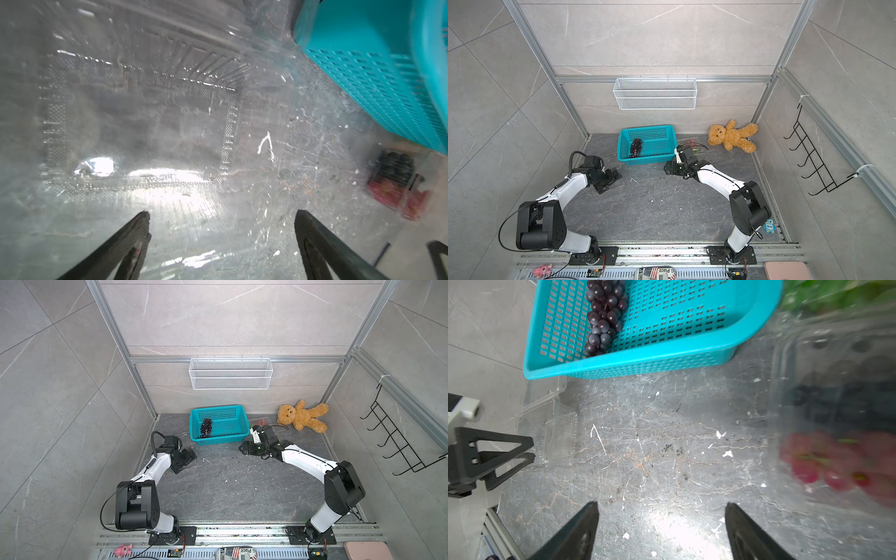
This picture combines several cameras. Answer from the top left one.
To bring the tool in line with the teal basket at pixel column 363, row 72, nudge it right.
Measured along the approach axis, the fingertips are short of the teal basket at pixel column 363, row 72 by 8.5 cm.
From the hand camera's perspective, the teal basket at pixel column 363, row 72 is offset from the gripper centerline by 7.1 cm up.
